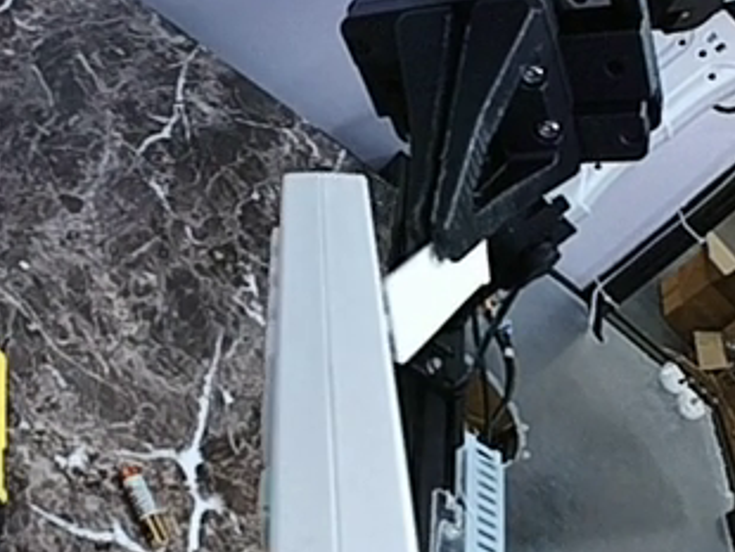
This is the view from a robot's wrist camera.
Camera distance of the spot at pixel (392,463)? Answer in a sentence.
Seen from the camera, the spot at pixel (392,463) lies at a depth of 11.1 cm.

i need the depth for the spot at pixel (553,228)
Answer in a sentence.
The spot at pixel (553,228) sits 60.9 cm from the camera.

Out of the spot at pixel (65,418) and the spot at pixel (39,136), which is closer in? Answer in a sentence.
In the depth comparison of the spot at pixel (65,418) and the spot at pixel (39,136), the closer one is the spot at pixel (65,418).

